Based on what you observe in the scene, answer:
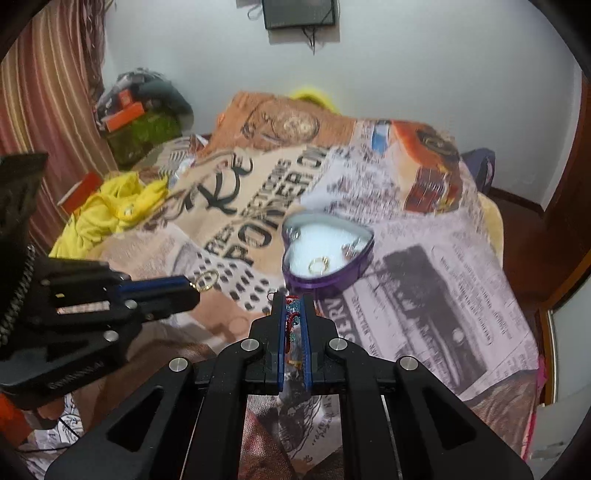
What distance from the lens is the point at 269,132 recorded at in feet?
1.731

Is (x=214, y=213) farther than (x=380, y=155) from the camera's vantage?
No

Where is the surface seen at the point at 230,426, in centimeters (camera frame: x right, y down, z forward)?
(-1.5, 4.6, 4.2)

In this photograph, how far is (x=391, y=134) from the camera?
1.874 feet

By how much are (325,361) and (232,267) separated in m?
0.183

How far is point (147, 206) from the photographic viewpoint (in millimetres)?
483

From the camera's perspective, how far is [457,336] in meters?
0.153

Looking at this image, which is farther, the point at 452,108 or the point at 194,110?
the point at 194,110

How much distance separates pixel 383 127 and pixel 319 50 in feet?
2.590

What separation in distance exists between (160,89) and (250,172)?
143.9 centimetres

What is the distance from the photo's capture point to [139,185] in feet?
1.950

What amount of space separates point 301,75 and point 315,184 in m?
1.171

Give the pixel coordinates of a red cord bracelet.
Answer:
(291, 317)

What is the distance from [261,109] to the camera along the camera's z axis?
57.2 cm

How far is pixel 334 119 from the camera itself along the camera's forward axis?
664mm

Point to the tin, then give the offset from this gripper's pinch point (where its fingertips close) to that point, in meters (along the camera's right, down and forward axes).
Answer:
(351, 274), offset (0.058, -0.007, 0.080)

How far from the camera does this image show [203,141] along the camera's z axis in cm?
88.9

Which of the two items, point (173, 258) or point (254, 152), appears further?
point (254, 152)

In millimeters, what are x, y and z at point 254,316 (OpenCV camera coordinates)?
(-32, 67, 205)
